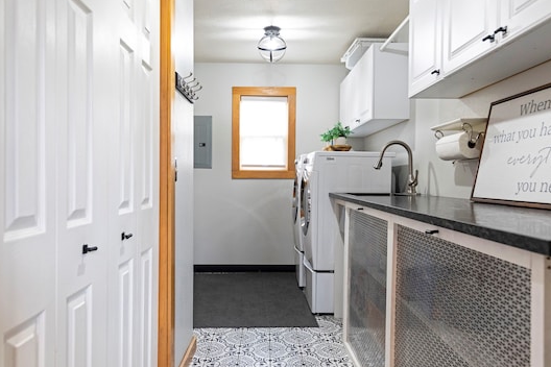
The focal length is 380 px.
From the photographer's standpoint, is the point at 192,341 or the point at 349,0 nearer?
the point at 192,341

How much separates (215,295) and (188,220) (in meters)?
1.45

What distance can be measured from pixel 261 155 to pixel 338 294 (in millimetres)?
1979

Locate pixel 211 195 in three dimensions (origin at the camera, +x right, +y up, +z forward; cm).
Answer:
(-73, -14, 431)

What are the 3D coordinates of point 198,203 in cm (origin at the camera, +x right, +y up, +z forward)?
(-87, -23, 428)

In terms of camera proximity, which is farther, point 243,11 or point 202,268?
point 202,268

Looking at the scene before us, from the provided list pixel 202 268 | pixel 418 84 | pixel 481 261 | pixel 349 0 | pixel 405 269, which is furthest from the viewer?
pixel 202 268

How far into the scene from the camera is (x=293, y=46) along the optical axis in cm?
372

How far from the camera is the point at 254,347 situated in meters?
2.42

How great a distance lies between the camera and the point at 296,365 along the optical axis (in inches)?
86.8

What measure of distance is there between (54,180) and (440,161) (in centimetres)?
233

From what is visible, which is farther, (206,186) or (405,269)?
(206,186)

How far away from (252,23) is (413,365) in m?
2.77

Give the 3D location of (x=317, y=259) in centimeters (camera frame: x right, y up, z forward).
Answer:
(33, -59, 299)

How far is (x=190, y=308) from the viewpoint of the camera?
2.28 m

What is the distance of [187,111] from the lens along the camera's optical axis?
2142 millimetres

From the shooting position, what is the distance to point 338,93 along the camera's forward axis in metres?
4.38

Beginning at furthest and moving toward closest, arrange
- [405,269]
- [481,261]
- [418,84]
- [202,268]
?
[202,268]
[418,84]
[405,269]
[481,261]

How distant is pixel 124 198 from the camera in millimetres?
1273

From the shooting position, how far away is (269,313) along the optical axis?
3.02m

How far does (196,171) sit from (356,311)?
8.56 ft

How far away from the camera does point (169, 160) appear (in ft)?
5.55

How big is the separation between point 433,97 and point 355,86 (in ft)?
4.61
